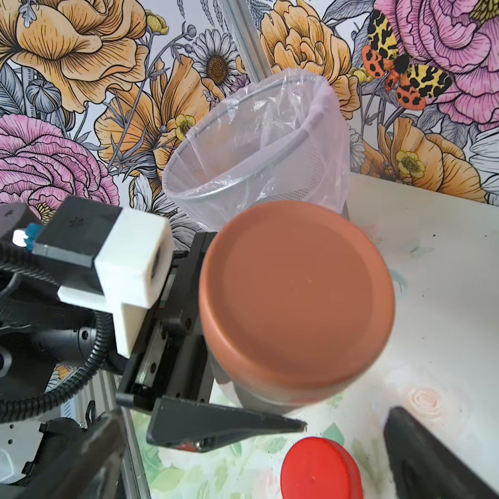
[request] Does the brown lid at (x=297, y=295) fail to be farther from the lens than the red lid at (x=319, y=468)?
[reply] Yes
[request] Which direction in the picture, right or left, would the red lid at (x=319, y=468) travel if it were pushed directly toward the gripper?
[reply] Left
